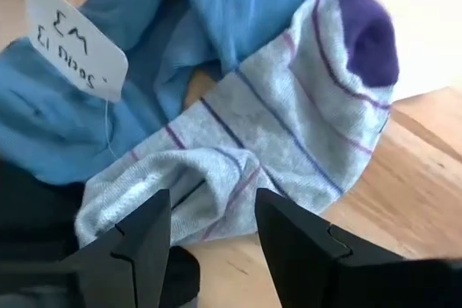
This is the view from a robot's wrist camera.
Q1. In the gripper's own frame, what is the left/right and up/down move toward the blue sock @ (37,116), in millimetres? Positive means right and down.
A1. [-81, -25]

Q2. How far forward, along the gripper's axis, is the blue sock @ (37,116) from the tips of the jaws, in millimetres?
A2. 31

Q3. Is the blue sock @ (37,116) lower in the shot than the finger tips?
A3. no

